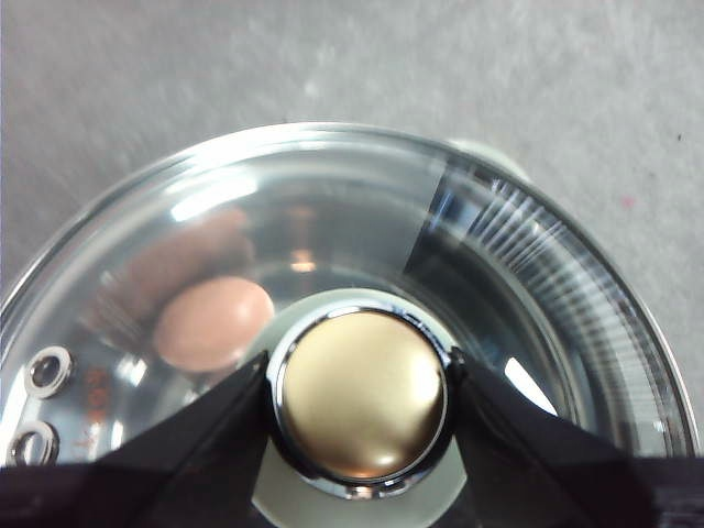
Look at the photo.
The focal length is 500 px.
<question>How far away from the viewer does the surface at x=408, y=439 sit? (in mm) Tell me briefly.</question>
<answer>The surface at x=408, y=439 sits 103 millimetres from the camera.</answer>
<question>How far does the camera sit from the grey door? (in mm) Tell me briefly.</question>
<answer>No grey door in view, so I can't say.</answer>
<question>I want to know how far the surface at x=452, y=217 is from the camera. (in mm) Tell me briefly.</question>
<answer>The z-distance from the camera to the surface at x=452, y=217 is 224 millimetres.</answer>
